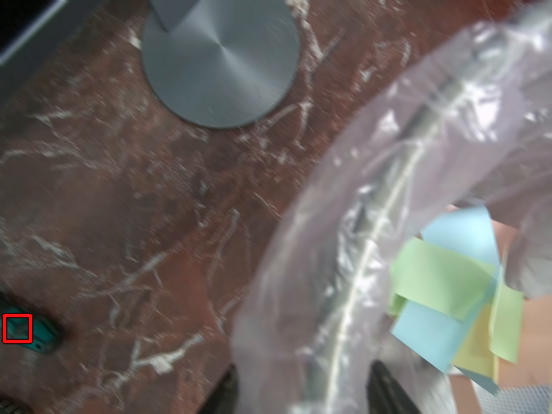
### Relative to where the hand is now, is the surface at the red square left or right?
left

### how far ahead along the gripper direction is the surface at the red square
approximately 13.9cm

